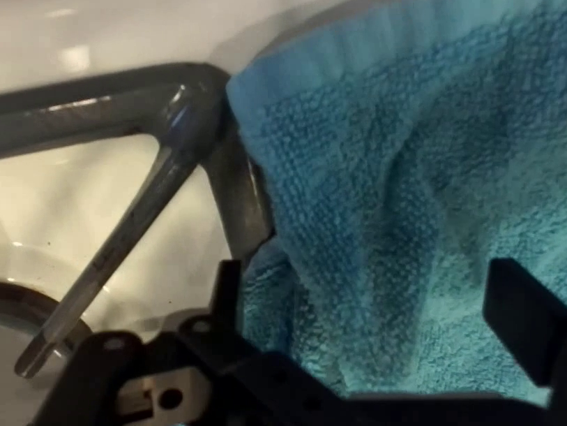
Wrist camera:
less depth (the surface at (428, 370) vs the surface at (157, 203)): surface at (157, 203)
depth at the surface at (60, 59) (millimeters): 143
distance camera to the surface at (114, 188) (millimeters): 196
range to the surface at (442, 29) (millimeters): 133
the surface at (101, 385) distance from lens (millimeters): 95
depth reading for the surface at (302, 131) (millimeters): 137
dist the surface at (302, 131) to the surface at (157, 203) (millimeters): 45
